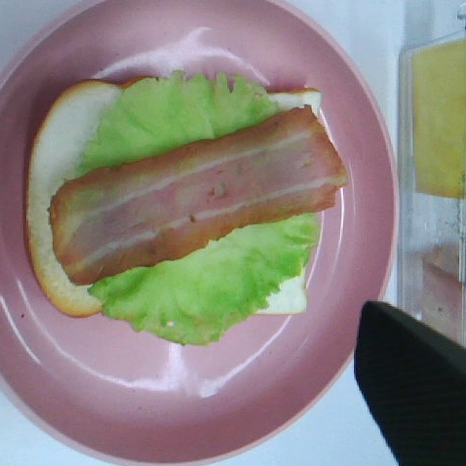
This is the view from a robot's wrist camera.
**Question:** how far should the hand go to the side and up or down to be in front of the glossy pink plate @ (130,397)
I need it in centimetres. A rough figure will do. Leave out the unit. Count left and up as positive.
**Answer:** +2, -9

